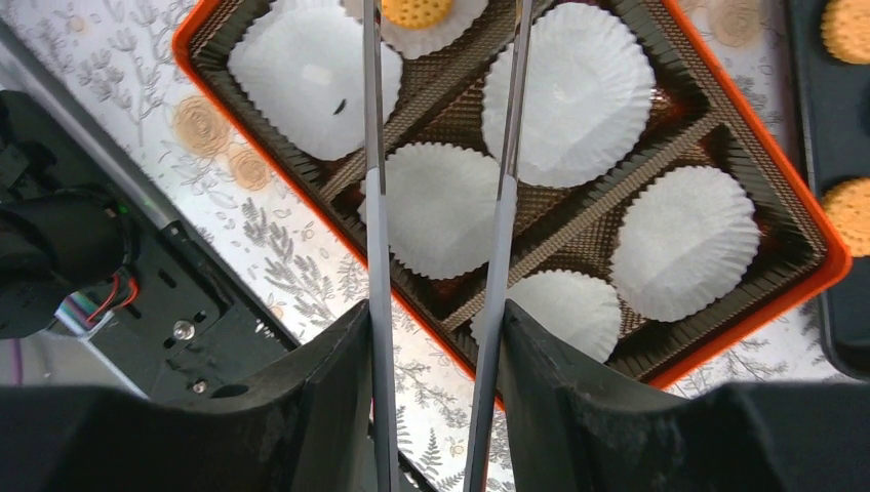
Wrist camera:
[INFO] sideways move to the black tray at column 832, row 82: right by 23.0 centimeters
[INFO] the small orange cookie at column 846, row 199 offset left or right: right by 24.4 centimeters
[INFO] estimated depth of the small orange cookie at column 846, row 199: 26.2 centimeters
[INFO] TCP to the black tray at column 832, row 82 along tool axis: 15.8 centimeters
